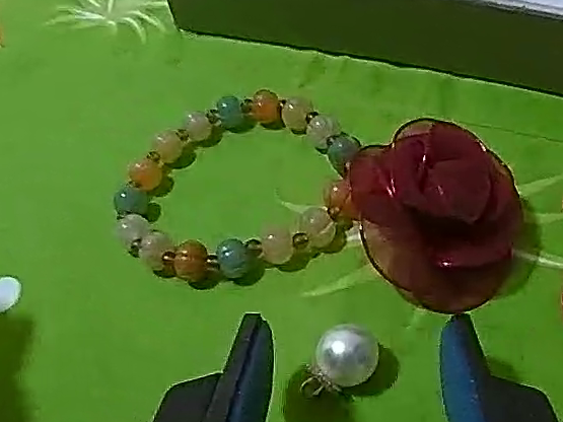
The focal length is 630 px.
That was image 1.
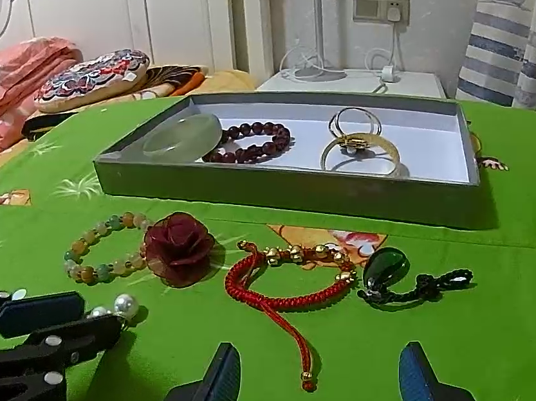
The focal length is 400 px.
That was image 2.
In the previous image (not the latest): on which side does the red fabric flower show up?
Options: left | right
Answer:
right
